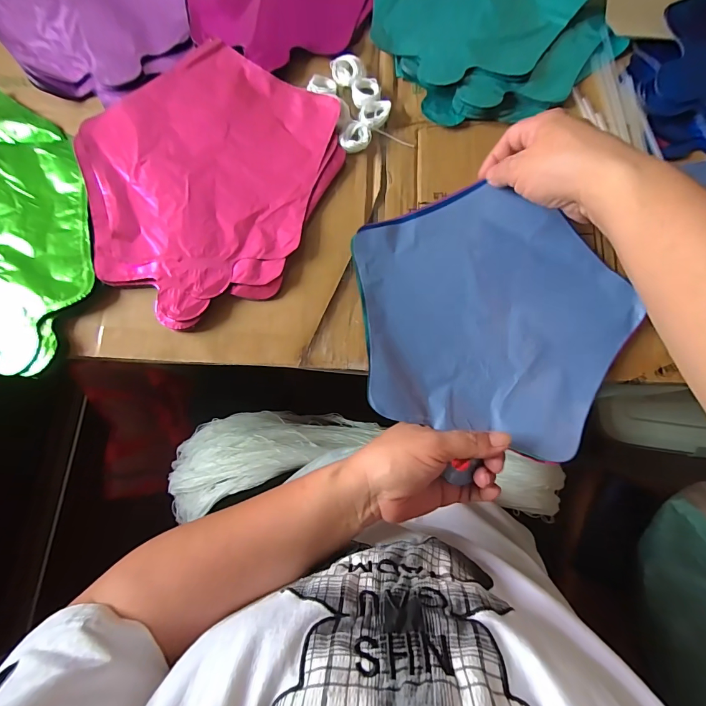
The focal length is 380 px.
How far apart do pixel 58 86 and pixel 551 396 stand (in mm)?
568

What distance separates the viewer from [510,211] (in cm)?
33.4

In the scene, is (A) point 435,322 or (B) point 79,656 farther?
(A) point 435,322

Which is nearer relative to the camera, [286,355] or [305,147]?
[286,355]

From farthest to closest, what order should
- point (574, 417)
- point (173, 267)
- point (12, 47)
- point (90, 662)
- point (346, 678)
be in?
point (12, 47) → point (173, 267) → point (574, 417) → point (90, 662) → point (346, 678)

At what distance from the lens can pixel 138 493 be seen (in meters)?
0.72

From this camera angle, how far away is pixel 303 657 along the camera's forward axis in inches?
6.77

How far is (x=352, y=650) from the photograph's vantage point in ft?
0.56

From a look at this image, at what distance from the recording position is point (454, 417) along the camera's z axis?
0.30 meters

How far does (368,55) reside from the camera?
15.56 inches

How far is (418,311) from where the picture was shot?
0.33 metres

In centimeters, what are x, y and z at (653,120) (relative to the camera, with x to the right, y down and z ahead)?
(28.3, -22.0, 35.7)

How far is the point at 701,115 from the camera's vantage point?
0.35 metres

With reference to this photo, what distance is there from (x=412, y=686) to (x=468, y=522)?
0.762 ft

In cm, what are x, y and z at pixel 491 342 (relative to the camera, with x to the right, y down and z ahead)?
(11.7, -0.9, 32.0)

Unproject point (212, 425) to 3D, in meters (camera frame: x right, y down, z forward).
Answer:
(-0.189, 0.098, 0.511)

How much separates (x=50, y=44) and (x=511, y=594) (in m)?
0.67

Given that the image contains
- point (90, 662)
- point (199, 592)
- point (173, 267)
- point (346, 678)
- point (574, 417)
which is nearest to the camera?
point (346, 678)

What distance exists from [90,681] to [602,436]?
76.7 centimetres

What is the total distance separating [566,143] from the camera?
245 mm

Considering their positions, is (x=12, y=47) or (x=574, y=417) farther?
(x=12, y=47)

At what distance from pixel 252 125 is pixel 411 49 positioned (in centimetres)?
18.2

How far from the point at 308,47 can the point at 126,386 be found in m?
0.62
